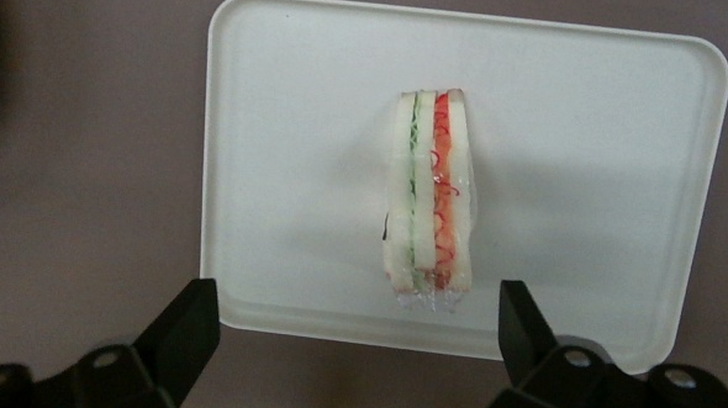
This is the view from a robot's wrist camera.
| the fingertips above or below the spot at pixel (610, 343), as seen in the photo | above |
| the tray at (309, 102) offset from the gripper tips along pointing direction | 21 centimetres |
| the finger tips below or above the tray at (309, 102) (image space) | below |
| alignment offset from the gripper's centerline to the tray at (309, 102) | left 5 centimetres, up 4 centimetres |
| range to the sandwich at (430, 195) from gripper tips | 14 centimetres |
